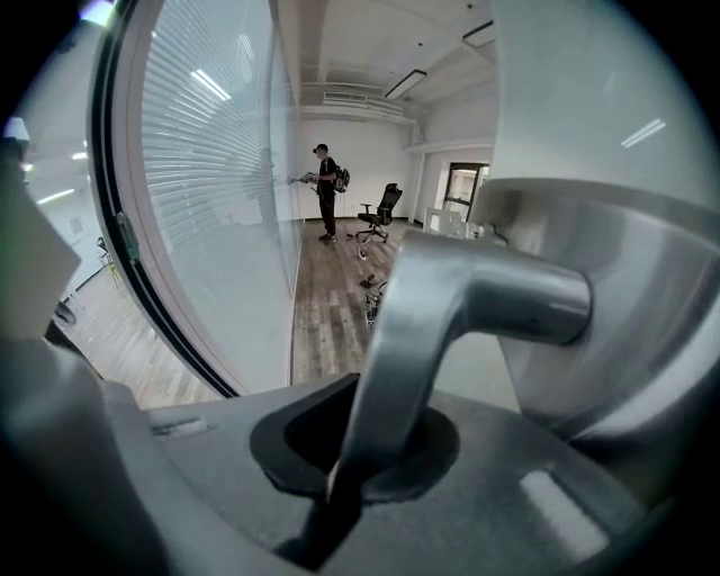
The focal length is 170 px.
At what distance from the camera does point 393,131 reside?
11.475 ft

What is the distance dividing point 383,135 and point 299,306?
4.71 m

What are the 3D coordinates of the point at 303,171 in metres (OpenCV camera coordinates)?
(-1.459, -2.869, 3.565)

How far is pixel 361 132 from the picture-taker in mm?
3372

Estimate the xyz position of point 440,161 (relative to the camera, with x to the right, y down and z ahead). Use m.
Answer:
(1.908, -3.149, 3.424)

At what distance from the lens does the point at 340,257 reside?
2.53 m

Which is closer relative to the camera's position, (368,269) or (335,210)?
(368,269)

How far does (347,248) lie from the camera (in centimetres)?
284.5

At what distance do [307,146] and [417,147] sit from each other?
2.68m

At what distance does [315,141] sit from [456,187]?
3564mm

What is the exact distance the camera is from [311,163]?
3516 mm

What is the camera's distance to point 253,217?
75.2cm

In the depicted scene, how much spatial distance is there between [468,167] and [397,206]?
2.20m

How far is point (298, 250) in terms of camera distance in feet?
8.31

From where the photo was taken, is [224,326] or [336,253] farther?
[336,253]

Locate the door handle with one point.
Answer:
(449, 305)

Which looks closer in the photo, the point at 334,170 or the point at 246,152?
the point at 246,152

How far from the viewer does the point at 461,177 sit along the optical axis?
3.24 meters
